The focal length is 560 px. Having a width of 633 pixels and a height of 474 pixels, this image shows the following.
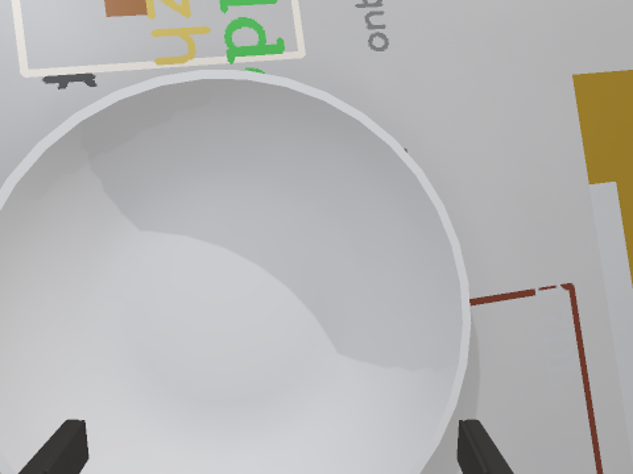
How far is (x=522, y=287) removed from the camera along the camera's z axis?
0.755 feet

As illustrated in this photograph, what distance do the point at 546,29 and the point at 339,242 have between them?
0.423ft

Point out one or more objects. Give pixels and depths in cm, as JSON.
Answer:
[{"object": "bowl", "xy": [216, 289], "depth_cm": 20.1}]

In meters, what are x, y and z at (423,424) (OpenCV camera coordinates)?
(0.036, 0.063, 0.189)

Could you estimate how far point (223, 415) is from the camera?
19.9 centimetres

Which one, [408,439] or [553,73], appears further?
[553,73]

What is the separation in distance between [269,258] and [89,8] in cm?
11.1

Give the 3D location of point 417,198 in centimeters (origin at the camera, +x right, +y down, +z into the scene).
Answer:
(3.4, -1.3, 19.2)

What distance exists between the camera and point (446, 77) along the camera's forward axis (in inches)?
9.00

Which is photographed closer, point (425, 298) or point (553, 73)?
point (425, 298)

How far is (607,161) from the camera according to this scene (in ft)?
0.793

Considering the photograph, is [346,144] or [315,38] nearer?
[346,144]

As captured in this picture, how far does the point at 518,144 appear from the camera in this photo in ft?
0.766

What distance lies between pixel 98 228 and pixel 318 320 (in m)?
0.084

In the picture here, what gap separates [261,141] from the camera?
0.645ft

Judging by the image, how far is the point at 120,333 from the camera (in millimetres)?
193

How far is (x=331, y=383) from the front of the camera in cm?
20.6

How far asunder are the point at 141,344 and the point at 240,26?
122mm
